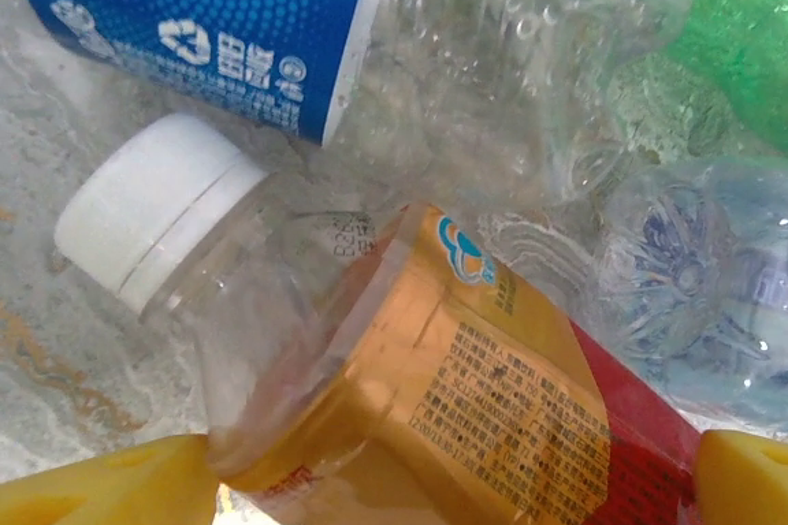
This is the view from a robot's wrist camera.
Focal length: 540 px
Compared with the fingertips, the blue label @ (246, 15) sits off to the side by 0.03 m left.
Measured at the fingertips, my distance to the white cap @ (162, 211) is 0.06 m.
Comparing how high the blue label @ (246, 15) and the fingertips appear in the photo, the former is higher.
